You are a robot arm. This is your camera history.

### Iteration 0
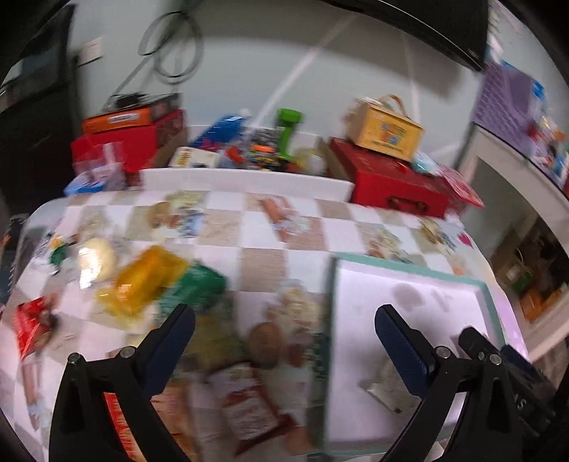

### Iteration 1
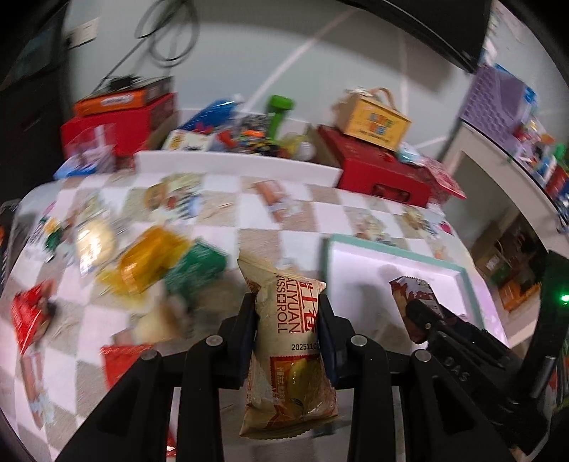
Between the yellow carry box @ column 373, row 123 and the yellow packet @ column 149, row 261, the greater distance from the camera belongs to the yellow carry box.
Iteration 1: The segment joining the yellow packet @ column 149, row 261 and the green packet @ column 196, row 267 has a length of 0.053 metres.
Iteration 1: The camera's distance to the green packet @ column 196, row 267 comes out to 0.220 metres.
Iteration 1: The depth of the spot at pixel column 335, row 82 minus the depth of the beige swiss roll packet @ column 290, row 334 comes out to 0.426 metres.
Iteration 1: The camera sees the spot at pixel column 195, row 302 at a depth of 0.184 metres.
